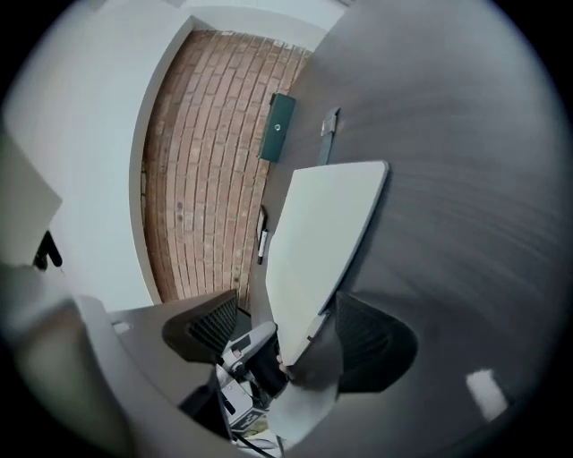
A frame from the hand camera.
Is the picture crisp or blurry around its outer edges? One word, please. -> Blurry
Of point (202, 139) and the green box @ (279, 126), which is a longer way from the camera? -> Point (202, 139)
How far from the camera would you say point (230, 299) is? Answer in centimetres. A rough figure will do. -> 7 cm
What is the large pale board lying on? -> The pale board is lying on a dark, smooth tabletop.
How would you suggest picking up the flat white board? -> Grip it by its edge
